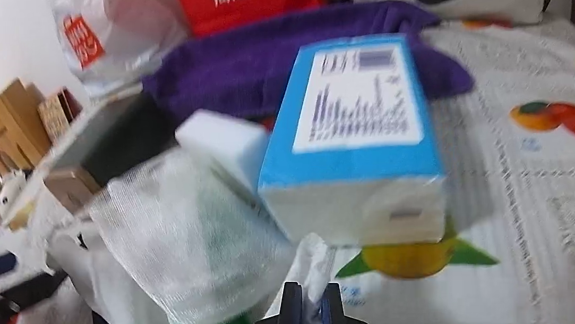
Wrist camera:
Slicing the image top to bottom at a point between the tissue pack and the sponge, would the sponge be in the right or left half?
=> Left.
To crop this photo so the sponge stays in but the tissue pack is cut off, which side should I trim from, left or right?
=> Right.
